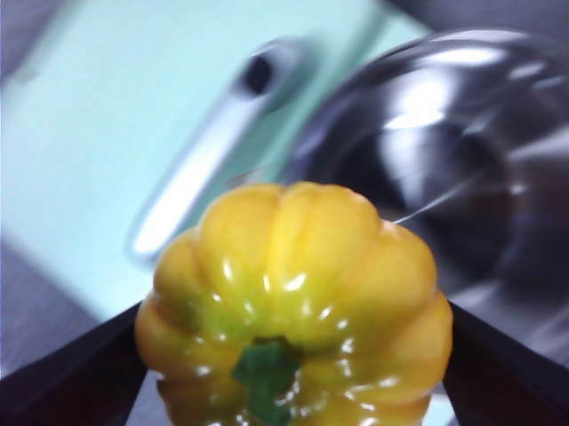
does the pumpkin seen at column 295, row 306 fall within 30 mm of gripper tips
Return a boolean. False
